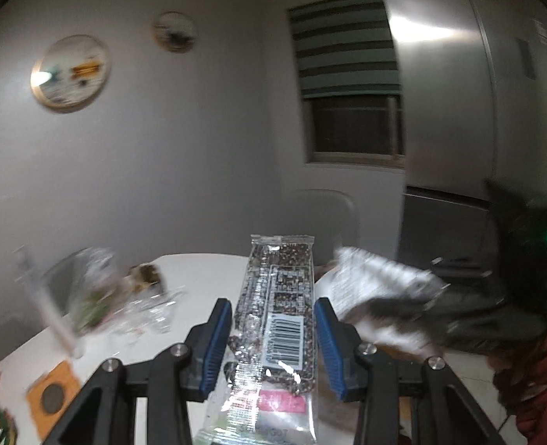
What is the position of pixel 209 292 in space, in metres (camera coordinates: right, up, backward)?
(-0.168, -0.181, -0.592)

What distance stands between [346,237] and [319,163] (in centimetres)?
100.0

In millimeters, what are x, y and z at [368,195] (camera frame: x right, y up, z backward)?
(746, 221, -1780)

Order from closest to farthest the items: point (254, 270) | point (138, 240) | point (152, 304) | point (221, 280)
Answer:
point (254, 270) → point (152, 304) → point (221, 280) → point (138, 240)

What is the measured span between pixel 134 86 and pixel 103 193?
570mm

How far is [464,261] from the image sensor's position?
0.517 feet

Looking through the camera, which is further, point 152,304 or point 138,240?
point 138,240

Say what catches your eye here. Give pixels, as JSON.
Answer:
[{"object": "long clear snack pack", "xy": [276, 321]}]

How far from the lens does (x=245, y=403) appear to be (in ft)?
0.26

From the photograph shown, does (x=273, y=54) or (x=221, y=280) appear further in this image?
(x=273, y=54)

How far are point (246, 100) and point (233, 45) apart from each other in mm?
466

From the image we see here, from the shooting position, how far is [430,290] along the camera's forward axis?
0.474 feet

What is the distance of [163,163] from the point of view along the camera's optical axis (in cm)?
119.7

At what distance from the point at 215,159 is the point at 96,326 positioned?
1.25 m

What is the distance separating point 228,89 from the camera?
147.5 centimetres

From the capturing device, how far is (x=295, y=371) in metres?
0.09

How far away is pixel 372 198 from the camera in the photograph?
5.802 feet

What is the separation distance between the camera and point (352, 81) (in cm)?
148.1
